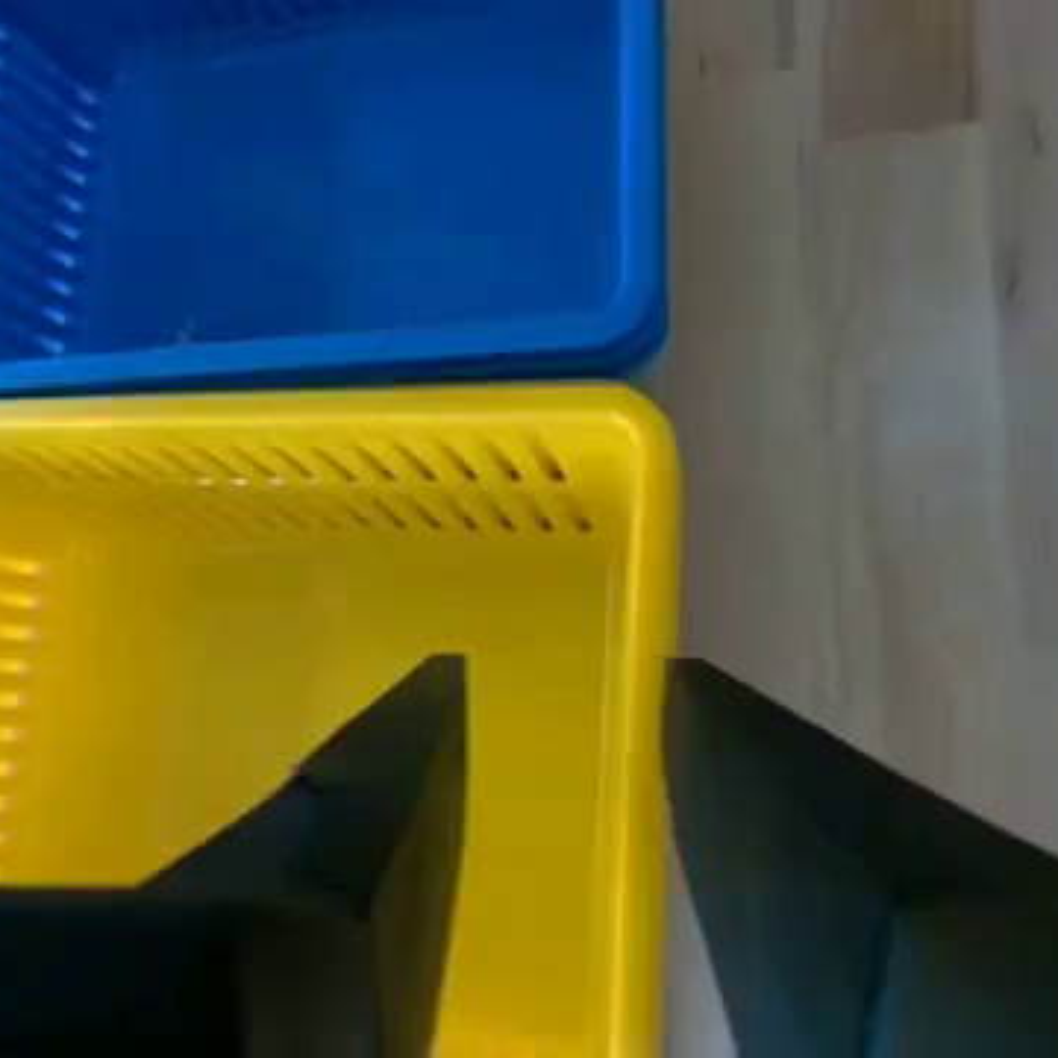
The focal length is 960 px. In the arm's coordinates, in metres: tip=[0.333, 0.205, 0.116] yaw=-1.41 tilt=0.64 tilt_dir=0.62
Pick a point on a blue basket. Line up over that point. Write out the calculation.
Blue basket: at (177, 192)
Where the gripper would land: (709, 727)
Offset right in the picture ≈ -0.127 m
Offset up in the picture ≈ 0.141 m
Picture right, in the arm's axes = (cos(yaw), sin(yaw)) = (cos(-1.41), sin(-1.41)) = (0.160, -0.987)
Picture up, in the arm's axes = (-sin(yaw), cos(yaw)) = (0.987, 0.160)
Move = offset right * picture right + offset up * picture up = -0.127 * (0.160, -0.987) + 0.141 * (0.987, 0.160) = (0.119, 0.148) m
New position = tip + move = (0.333, 0.205) + (0.119, 0.148) = (0.452, 0.353) m
Length of the move = sqrt(0.119^2 + 0.148^2) = 0.190 m
Lined up before the move (within 0.02 m)? 0.190 >= 0.02, so no
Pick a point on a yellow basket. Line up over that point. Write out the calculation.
Yellow basket: at (107, 589)
Where the gripper would land: (709, 727)
Offset right in the picture ≈ -0.129 m
Offset up in the picture ≈ 0.032 m
Picture right, in the arm's axes = (cos(yaw), sin(yaw)) = (cos(-1.41), sin(-1.41)) = (0.160, -0.987)
Picture up, in the arm's axes = (-sin(yaw), cos(yaw)) = (0.987, 0.160)
Move = offset right * picture right + offset up * picture up = -0.129 * (0.160, -0.987) + 0.032 * (0.987, 0.160) = (0.011, 0.132) m
New position = tip + move = (0.333, 0.205) + (0.011, 0.132) = (0.344, 0.337) m
Length of the move = sqrt(0.011^2 + 0.132^2) = 0.132 m
Lined up before the move (within 0.02 m)? 0.132 >= 0.02, so no
